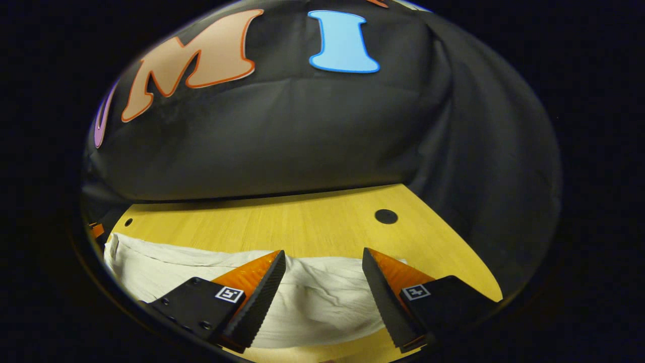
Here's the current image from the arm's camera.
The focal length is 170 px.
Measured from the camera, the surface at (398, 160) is 0.399 m away.
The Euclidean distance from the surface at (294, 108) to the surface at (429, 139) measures 0.404 m.
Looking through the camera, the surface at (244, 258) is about 0.222 m away.
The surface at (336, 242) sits 0.270 m from the camera.
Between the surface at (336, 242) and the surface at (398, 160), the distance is 0.295 m.
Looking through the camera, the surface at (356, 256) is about 0.241 m away.
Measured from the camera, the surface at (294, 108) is 0.266 m away.
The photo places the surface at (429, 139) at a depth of 0.401 m.
